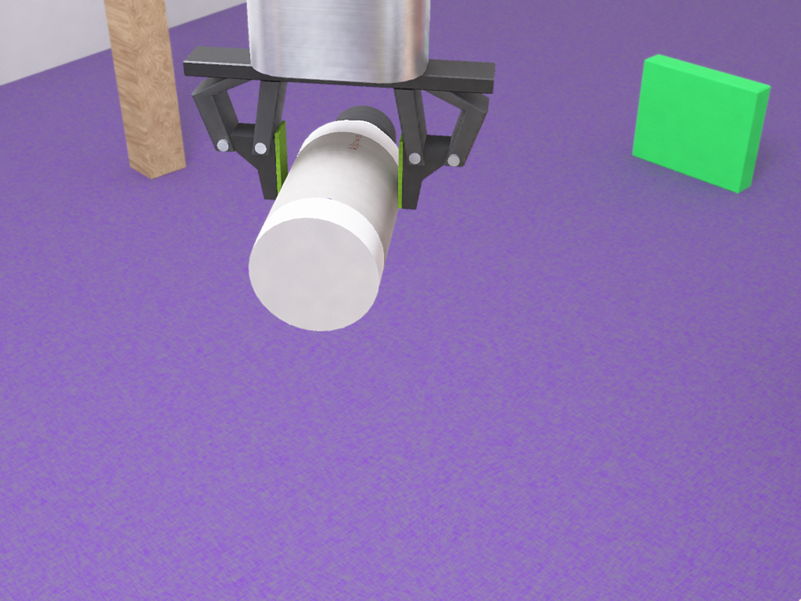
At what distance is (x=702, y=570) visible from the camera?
1.599 metres

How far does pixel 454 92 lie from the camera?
0.374 metres

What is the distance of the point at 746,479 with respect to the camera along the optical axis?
177.5 cm

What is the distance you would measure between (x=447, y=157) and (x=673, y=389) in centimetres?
170.4

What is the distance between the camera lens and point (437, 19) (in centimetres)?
404.6

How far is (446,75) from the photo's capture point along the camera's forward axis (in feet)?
1.215

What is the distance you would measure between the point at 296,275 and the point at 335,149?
0.063 metres

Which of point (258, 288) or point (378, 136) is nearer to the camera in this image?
point (258, 288)

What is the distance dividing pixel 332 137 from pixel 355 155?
0.019m

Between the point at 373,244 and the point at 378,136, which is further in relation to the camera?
the point at 378,136

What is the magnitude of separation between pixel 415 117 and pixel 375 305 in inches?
73.96

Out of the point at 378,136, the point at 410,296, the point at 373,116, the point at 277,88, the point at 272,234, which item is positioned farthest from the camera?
the point at 410,296

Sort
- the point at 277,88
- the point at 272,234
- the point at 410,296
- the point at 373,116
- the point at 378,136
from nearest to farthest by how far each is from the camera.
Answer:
the point at 272,234 < the point at 277,88 < the point at 378,136 < the point at 373,116 < the point at 410,296

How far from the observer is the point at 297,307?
14.43 inches

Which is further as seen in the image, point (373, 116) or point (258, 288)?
point (373, 116)

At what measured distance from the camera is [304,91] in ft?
11.055

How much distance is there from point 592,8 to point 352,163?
158.51 inches

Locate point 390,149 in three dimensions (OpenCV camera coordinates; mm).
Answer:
(-4, -62, 415)

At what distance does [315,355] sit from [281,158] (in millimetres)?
1707

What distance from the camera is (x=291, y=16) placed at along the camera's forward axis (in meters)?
0.352

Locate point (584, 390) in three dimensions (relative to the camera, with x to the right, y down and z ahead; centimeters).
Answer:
(36.4, 17.8, 199.1)

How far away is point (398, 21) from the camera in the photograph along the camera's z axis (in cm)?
35.1

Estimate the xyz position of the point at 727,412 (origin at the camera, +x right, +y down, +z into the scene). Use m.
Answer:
(0.626, 0.215, 1.932)
